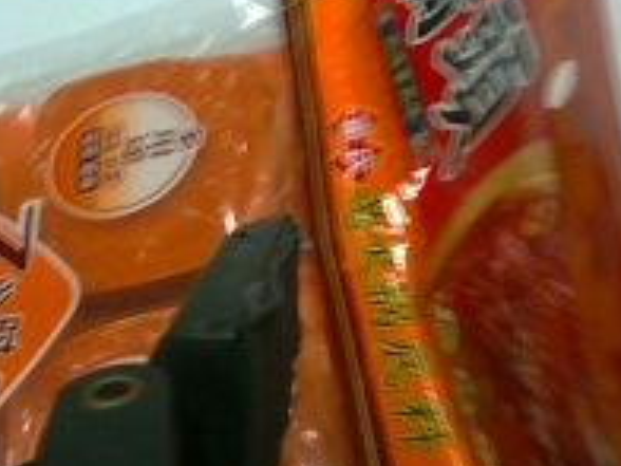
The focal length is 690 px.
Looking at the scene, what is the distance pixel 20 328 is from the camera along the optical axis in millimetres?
148

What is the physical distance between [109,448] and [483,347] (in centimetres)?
7.6

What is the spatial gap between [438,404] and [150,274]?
0.07 m

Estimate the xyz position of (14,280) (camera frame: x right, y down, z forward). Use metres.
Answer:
(-0.062, 0.010, 0.154)

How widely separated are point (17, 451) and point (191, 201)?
0.197 feet

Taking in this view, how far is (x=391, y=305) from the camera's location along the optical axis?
0.452 feet

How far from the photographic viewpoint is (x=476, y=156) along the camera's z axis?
0.412 ft

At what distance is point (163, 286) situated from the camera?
148mm

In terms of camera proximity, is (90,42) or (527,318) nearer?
(527,318)

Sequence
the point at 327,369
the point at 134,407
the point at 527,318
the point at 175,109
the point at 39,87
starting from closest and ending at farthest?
the point at 134,407 → the point at 527,318 → the point at 327,369 → the point at 175,109 → the point at 39,87

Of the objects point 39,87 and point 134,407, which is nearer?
point 134,407

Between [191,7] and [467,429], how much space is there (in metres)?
0.16

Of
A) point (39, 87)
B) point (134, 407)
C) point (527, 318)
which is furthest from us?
point (39, 87)

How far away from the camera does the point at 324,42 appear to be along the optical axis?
178mm

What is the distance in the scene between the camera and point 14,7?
0.24 metres

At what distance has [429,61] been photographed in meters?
0.14

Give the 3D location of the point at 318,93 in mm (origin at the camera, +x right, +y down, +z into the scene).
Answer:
(2, -34, 170)

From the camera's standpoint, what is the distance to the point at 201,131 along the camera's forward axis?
16.5 centimetres

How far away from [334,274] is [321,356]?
18mm

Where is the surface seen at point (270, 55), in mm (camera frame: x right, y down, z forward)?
(-10, -46, 179)

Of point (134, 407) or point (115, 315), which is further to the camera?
point (115, 315)

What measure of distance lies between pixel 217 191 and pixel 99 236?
27 millimetres

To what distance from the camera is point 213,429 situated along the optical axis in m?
0.07
